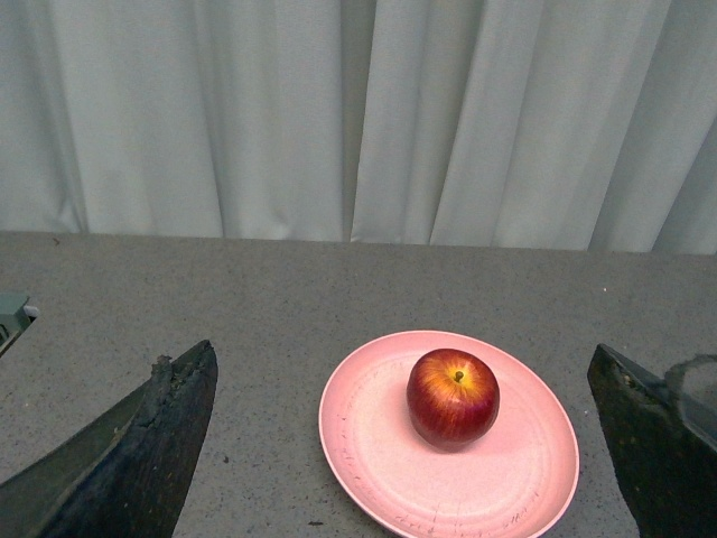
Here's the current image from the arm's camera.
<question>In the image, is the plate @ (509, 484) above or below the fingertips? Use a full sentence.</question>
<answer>The plate @ (509, 484) appears below the fingertips in the image.</answer>
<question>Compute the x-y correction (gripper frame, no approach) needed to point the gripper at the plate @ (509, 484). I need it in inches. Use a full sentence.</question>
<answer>To center the plate @ (509, 484) on the tool axis, the gripper moves 4.5 inches right and 10.5 inches down.</answer>
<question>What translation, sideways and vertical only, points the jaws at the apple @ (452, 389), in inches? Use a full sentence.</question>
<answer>The gripper is lined up with the apple @ (452, 389) once it moves 2.6 inches right and 7.6 inches down.</answer>
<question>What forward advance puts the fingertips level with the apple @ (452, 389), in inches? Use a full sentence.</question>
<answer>The forward offset of the apple @ (452, 389) from the gripper's fingertips along the approach axis is 7.4 inches.</answer>
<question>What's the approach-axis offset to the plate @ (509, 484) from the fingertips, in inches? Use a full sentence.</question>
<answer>Along the tool axis, the plate @ (509, 484) sits beyond the tool tip by 6.0 inches.</answer>
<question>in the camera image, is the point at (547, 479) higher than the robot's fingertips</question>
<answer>No.</answer>
